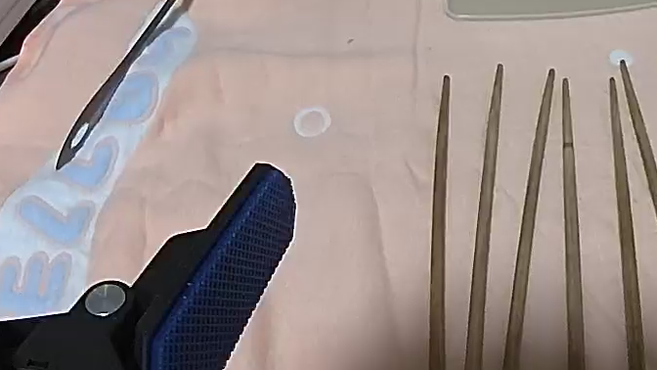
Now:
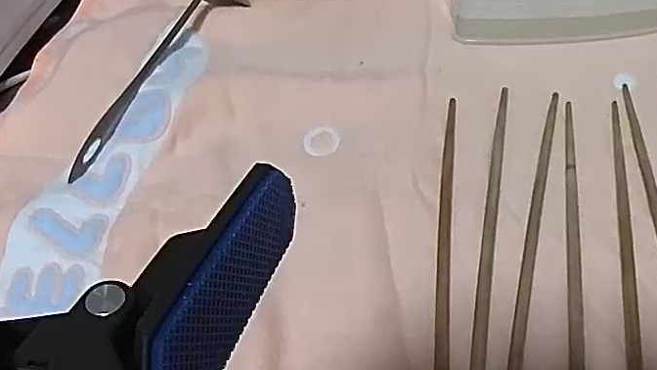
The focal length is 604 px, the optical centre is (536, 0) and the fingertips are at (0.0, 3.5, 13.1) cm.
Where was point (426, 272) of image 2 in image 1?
[419, 258]
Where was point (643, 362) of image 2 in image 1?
[644, 348]
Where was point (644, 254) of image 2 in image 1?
[644, 236]
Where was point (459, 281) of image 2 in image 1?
[454, 266]
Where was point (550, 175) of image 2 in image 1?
[547, 155]
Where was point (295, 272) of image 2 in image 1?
[286, 260]
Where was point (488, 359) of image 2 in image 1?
[484, 347]
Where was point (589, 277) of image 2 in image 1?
[587, 261]
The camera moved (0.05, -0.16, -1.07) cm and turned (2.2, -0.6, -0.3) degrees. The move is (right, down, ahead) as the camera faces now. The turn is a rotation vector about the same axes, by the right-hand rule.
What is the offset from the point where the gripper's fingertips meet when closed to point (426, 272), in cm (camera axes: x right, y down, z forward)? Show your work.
Same point in image 1: (419, 258)
Lens distortion: too large to triangulate
Depth by eye ≈ 29.7 cm
Right of the camera ≈ -5.9 cm
Down from the camera ≈ 14.6 cm
From the fingertips = (right, down, depth) − fingertips = (-5.9, 14.6, 29.7) − (0.0, 3.5, 13.1) = (-5.9, 11.1, 16.6) cm
Between the fingers? no
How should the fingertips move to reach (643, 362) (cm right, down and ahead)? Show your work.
Same point in image 1: (644, 348)
Lens distortion: too large to triangulate
Depth by eye ≈ 25.4 cm
Right of the camera ≈ 5.2 cm
Down from the camera ≈ 17.7 cm
From the fingertips = (right, down, depth) − fingertips = (5.2, 17.7, 25.4) − (0.0, 3.5, 13.1) = (5.2, 14.2, 12.3) cm
Between the fingers? no
